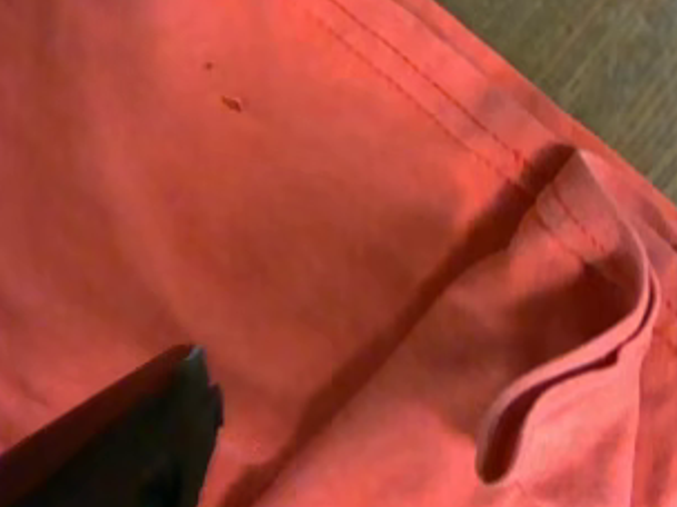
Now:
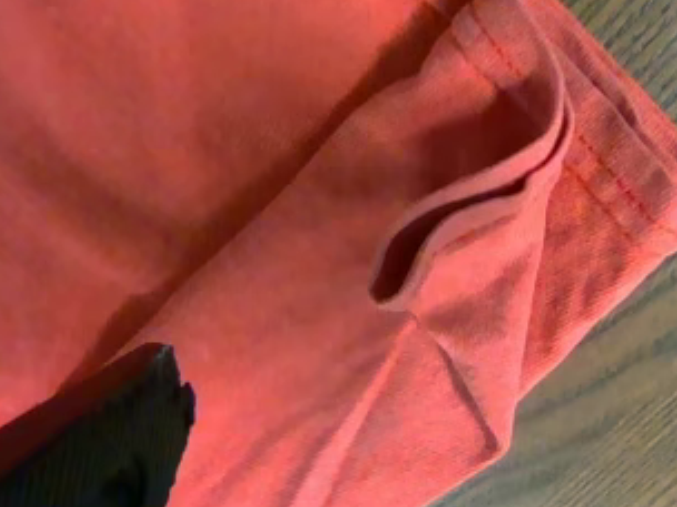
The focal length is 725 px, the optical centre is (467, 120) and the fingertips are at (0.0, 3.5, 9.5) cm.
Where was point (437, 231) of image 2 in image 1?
[536, 407]
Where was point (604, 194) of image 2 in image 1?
out of view
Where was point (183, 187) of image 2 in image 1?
[294, 362]
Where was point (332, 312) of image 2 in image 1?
[439, 481]
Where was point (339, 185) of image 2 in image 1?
[439, 357]
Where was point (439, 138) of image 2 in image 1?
[531, 310]
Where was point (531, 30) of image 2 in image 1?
[611, 209]
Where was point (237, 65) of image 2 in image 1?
[339, 246]
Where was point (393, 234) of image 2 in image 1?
[494, 414]
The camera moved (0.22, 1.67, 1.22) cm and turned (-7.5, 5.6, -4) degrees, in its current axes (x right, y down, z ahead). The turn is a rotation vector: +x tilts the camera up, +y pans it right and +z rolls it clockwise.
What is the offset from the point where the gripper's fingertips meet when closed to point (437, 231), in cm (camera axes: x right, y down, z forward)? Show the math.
In image 1: (536, 407)
Lens distortion: small
Corrected for the turn = (536, 407) rotated by (7.5, -5.6, 4) degrees = (447, 303)
Disparity in y = 303 - 231 = 72 px
Pixels from centre = 303 - 120 = 183 px
Depth = (focal length * move down - pixels from centre * move ahead) / disparity = (725 * 1.67 - 183 * 1.22) / 72 = (1210.75 - 223.26) / 72 = 987.49 / 72 = 13.7 cm
Right of the camera = (x - centre x) * depth / focal length = (437 - 467) * 13.7 / 725 = -0.6 cm
Down from the camera = (y - centre y) * depth / focal length = (231 - 120) * 13.7 / 725 = 2.1 cm
From the fingertips = (right, down, depth) - fingertips = (-0.6, 2.1, 13.7) - (0.0, 3.5, 9.5) = (-0.6, -1.4, 4.2) cm
Would the fingertips close on that exact spot? no
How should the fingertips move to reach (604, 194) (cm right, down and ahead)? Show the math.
In image 1: out of view, so can't triangulate
Estimated depth: about 14.3 cm
Right of the camera = (x - centre x) * depth / focal length = (604 - 467) * 14.3 / 725 = 2.7 cm
Down from the camera = (y - centre y) * depth / focal length = (194 - 120) * 14.3 / 725 = 1.5 cm
From the fingertips = (right, down, depth) - fingertips = (2.7, 1.5, 14.3) - (0.0, 3.5, 9.5) = (2.7, -2.0, 4.8) cm
Would the fingertips close on that exact spot? no
